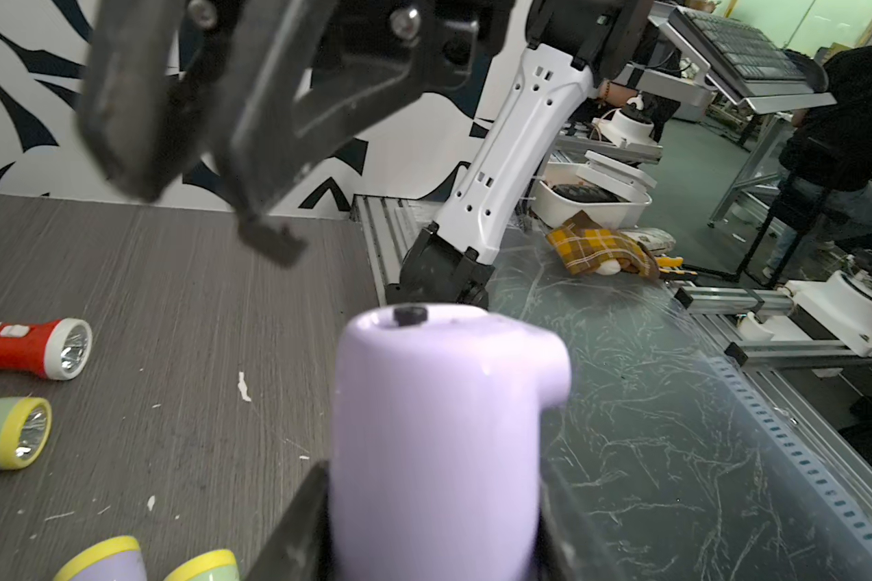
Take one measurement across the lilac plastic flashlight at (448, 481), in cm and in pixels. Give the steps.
Real size ≈ 3.1 cm
Edges: (331, 477), (540, 485)
Size in pixels = √((540 - 331)² + (485 - 477)²) = 209 px
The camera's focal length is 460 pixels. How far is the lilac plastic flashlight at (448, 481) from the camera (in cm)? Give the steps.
Distance = focal length · real size / size in pixels = 460 · 3.1 / 209 = 6.8 cm
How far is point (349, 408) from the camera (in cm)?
6.6
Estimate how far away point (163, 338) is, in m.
0.464
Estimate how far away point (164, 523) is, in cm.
33.9
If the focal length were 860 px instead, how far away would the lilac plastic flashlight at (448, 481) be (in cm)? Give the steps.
Distance = focal length · real size / size in pixels = 860 · 3.1 / 209 = 12.8 cm
